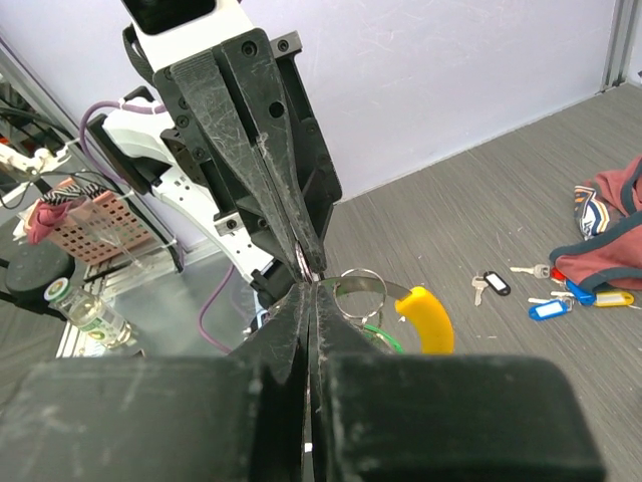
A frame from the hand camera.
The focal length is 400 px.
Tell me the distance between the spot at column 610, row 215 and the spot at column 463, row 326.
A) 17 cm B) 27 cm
B
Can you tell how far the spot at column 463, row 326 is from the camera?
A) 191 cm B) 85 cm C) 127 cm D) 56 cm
D
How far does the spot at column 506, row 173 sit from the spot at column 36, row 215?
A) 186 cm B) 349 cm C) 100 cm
C
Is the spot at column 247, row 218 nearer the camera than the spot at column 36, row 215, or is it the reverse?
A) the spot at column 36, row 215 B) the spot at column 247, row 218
B
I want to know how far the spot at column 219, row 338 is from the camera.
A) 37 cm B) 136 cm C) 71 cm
C
